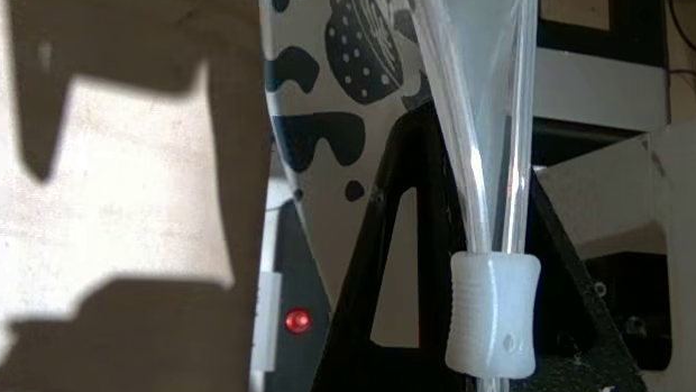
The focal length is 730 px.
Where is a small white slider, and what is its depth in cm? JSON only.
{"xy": [493, 316], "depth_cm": 6.9}
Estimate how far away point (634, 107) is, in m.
0.511
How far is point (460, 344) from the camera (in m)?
0.071
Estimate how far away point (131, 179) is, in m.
0.263
